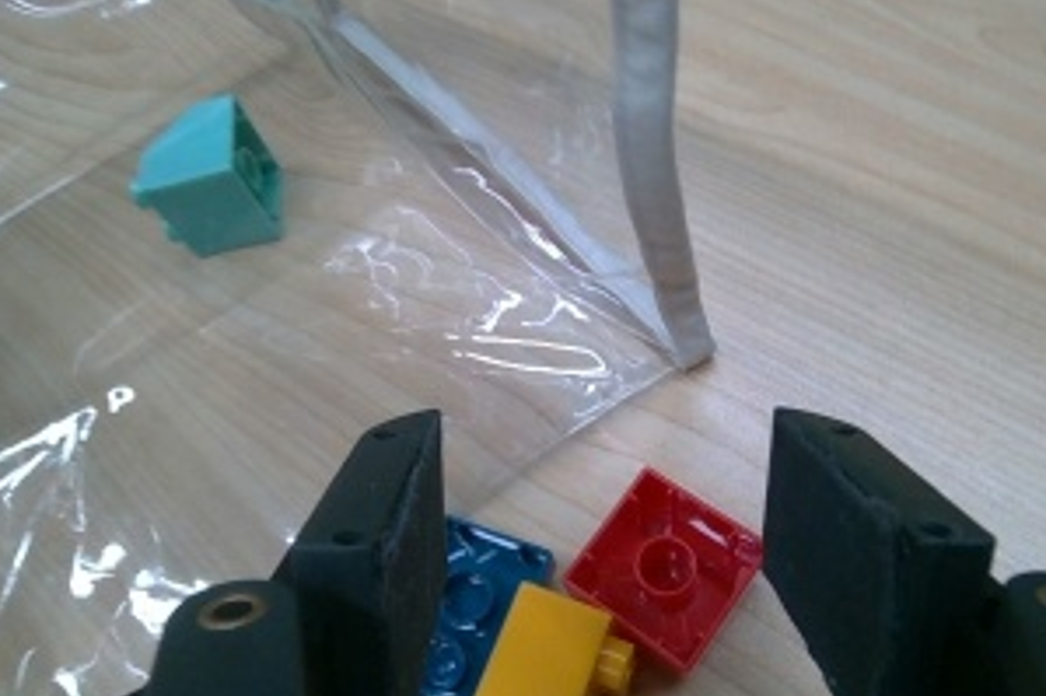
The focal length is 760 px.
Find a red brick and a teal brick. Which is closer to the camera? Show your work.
Red brick: at (662, 564), depth ≈ 16.6 cm
Teal brick: at (211, 173), depth ≈ 21.6 cm
Compare the depths: 16.6 < 21.6
Answer: red brick
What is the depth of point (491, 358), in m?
0.210
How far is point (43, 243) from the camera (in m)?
0.258
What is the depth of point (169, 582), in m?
0.196
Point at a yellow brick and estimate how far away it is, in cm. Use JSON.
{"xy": [554, 676], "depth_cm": 14.3}
